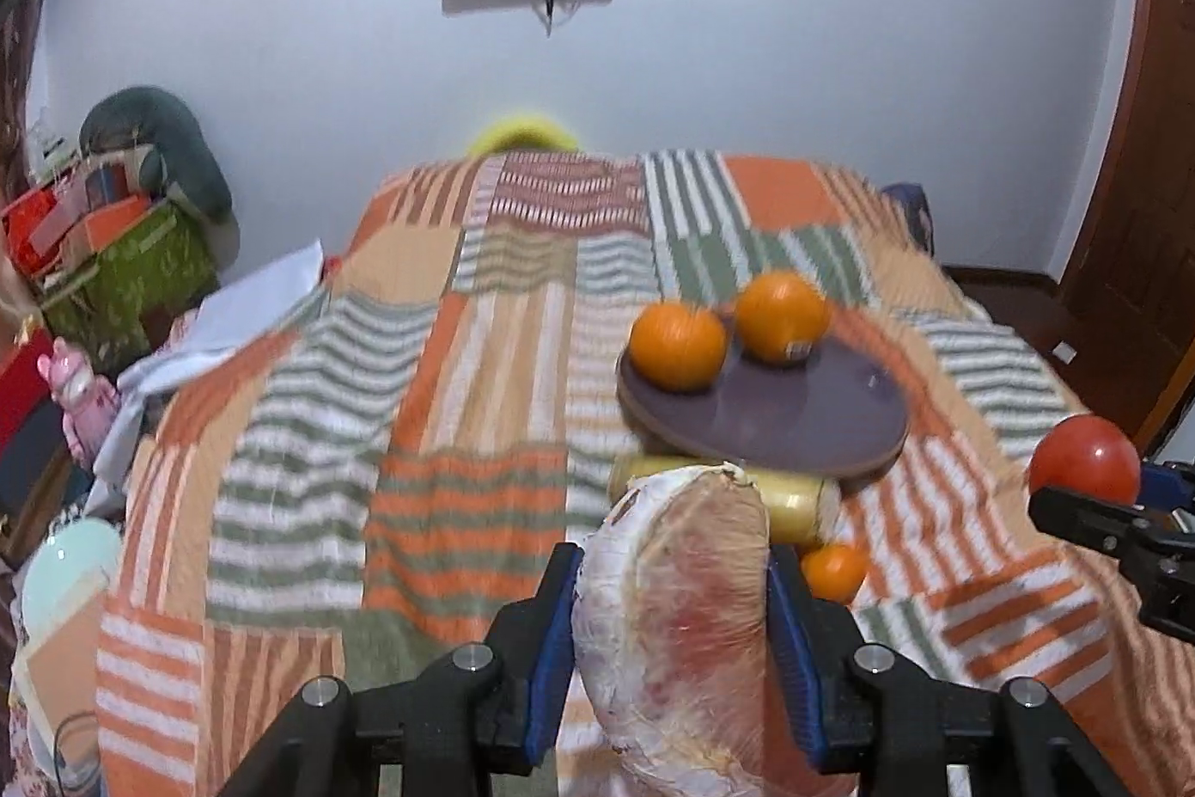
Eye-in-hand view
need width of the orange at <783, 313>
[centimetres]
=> Somewhere near 6.2 cm.
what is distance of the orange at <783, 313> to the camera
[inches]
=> Somewhere near 14.0 in.
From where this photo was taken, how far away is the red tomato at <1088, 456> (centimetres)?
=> The camera is 14.6 cm from the red tomato at <1088, 456>.
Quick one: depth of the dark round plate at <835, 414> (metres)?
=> 0.341 m from the camera.
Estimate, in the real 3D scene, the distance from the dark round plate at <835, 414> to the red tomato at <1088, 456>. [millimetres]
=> They're about 200 mm apart.
